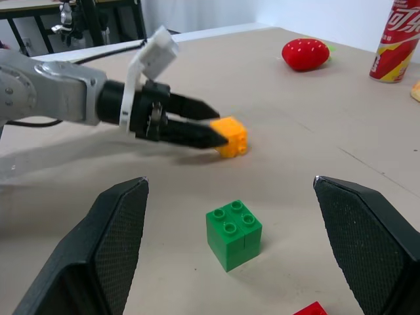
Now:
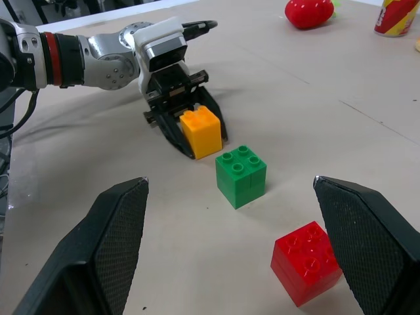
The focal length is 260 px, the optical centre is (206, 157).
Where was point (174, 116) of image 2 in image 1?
moved
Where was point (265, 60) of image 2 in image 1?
[262, 101]
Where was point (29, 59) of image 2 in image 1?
moved
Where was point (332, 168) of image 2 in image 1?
hidden
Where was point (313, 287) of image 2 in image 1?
out of view
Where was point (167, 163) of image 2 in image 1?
[155, 212]
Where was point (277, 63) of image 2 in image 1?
[274, 105]
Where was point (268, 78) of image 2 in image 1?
[265, 120]
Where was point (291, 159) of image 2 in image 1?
[289, 214]
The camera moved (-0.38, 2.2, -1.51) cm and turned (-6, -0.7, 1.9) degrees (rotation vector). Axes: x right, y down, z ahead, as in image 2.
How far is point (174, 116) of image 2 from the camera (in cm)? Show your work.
Match in image 1: it moved, so can't triangulate
Depth ~ 30.1 cm
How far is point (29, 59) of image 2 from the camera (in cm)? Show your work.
Match in image 1: it moved, so can't triangulate
Depth ~ 26.5 cm
